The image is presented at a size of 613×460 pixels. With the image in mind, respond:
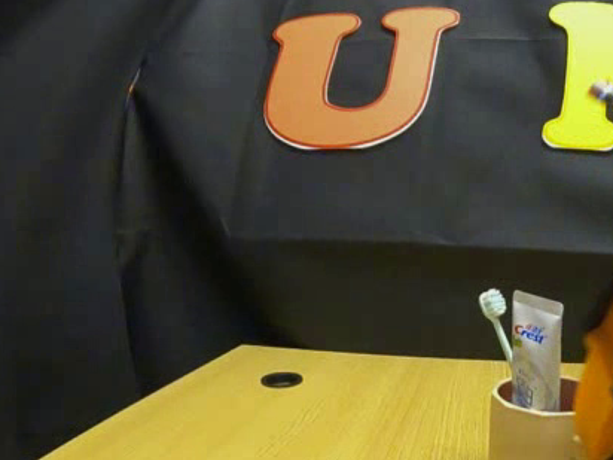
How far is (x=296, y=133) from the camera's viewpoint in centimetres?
68.1

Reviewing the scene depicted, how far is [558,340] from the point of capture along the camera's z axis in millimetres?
208

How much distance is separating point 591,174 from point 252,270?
19.09 inches

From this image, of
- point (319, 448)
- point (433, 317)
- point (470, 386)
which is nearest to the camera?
point (319, 448)

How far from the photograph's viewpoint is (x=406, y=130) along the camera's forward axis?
632mm

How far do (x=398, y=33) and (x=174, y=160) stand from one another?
0.386 m

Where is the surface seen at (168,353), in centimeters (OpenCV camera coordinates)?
(-23.4, 19.9, 72.8)

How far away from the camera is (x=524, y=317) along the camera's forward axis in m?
0.219

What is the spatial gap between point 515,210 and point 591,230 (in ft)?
0.342

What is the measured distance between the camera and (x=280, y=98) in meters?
0.698

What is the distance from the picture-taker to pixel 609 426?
0.122m

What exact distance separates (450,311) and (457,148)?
9.76 inches

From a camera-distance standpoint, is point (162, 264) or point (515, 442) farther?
point (162, 264)

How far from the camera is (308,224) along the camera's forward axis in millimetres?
657

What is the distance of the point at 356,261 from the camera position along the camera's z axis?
0.634 m

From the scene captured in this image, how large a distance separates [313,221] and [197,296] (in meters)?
0.223

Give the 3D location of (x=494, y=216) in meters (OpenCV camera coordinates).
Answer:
(0.237, -0.023, 0.576)

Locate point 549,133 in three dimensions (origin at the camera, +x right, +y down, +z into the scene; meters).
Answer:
(0.305, -0.158, 0.566)

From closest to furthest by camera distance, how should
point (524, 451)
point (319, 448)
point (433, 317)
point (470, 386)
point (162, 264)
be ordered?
point (524, 451) < point (319, 448) < point (470, 386) < point (433, 317) < point (162, 264)

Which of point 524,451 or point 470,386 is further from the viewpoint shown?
point 470,386

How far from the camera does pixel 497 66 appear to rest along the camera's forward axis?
0.606 metres

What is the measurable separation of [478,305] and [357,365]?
0.591 feet
